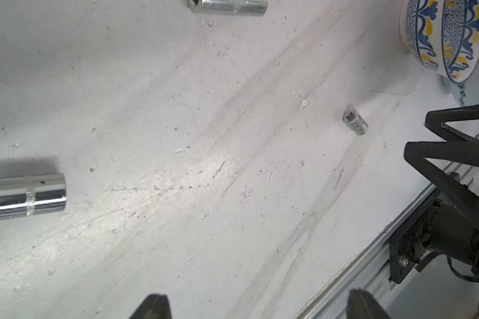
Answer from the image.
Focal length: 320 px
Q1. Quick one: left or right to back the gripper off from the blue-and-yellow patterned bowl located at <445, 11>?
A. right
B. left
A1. B

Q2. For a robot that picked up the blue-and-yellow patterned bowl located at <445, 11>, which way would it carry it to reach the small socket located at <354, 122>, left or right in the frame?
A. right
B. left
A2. B

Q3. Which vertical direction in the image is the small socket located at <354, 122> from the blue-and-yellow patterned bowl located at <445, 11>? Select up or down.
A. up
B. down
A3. B

